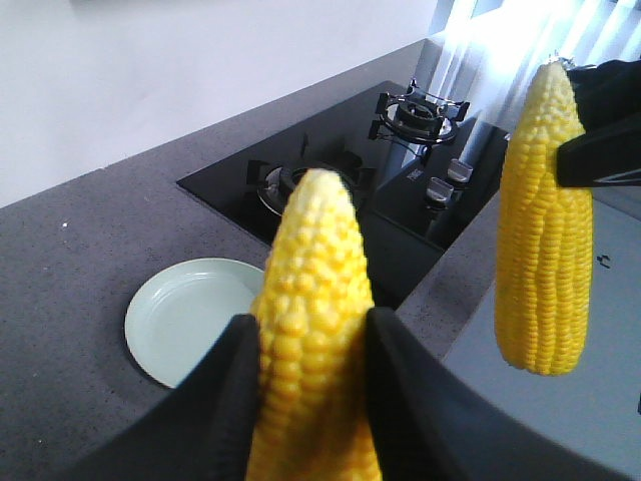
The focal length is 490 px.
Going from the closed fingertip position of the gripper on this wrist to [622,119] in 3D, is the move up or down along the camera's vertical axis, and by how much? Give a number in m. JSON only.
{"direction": "up", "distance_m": 0.083}

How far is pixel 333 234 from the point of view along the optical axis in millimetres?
115

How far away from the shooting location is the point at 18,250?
2.033 ft

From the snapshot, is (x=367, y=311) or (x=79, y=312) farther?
(x=79, y=312)

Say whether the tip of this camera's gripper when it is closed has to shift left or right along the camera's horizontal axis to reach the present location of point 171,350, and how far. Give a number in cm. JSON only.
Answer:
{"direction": "left", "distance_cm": 15.7}

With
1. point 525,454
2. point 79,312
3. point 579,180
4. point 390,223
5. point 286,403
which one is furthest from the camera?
point 390,223

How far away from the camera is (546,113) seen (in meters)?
0.254

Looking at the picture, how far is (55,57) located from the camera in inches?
24.62

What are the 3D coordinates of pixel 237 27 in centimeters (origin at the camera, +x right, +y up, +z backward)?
(-13.1, 34.1, -87.8)

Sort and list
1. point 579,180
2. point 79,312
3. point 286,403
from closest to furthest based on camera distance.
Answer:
1. point 286,403
2. point 579,180
3. point 79,312

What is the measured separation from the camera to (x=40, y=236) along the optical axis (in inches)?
25.22

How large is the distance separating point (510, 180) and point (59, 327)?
502 mm

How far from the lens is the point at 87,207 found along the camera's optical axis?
0.692 meters

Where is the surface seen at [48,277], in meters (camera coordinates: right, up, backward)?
(-0.319, -0.070, -0.599)

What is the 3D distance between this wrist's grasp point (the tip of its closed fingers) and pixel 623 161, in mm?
217

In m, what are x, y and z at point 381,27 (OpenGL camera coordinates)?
(0.187, 0.515, -1.327)

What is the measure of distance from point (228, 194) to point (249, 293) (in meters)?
0.204

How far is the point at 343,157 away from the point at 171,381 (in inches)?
21.44

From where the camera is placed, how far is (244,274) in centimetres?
64.5

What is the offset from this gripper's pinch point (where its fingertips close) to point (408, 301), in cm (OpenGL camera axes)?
(12.9, -8.0, -54.1)

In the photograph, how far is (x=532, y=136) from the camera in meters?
0.256

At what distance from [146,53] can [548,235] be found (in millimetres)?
655

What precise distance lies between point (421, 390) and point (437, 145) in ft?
3.307

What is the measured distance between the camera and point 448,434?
0.068m

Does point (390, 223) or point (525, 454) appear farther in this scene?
point (390, 223)

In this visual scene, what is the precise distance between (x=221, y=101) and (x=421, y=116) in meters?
0.434

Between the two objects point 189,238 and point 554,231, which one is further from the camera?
point 189,238
